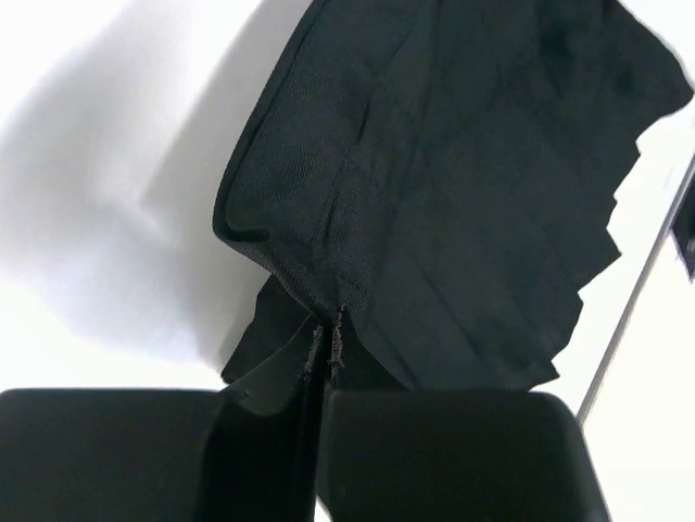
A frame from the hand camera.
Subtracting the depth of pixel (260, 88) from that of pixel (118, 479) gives -20.1 cm.
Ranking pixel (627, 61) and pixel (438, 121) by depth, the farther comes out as pixel (627, 61).
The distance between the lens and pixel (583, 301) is 44.2 cm.
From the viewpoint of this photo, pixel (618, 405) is 52.2 cm away.
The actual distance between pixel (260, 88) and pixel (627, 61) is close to 36.3 cm.
